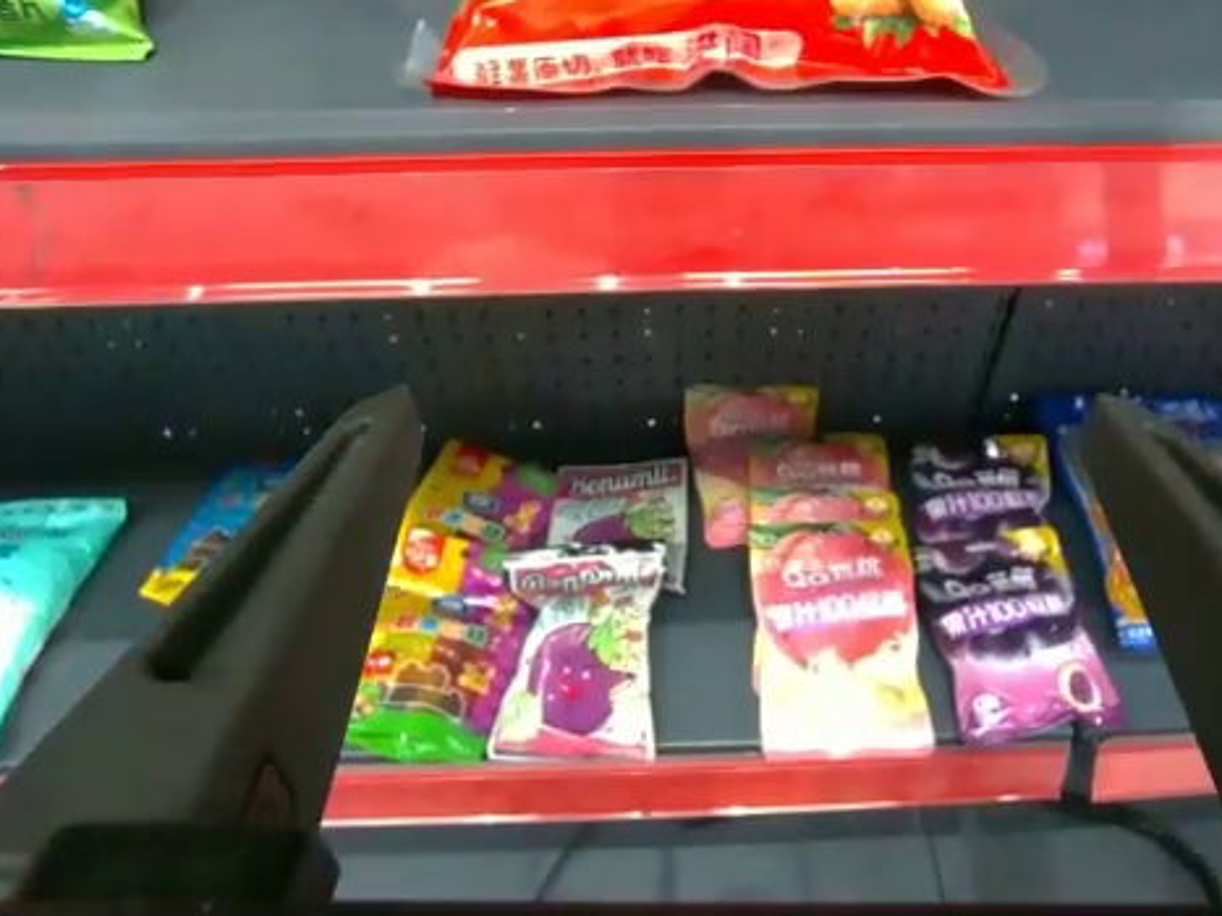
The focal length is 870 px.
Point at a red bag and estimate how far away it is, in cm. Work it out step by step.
Location: (574, 35)
Endpoints: (448, 34), (974, 34)
Size in the image = 974 - 448 = 526 px
Actual size ≈ 16.1 cm
Distance = focal length * actual size / size in the image = 870 * 16.1 / 526 = 26.6 cm
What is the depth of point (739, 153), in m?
0.244
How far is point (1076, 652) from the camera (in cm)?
58.3
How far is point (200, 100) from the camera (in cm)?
26.5
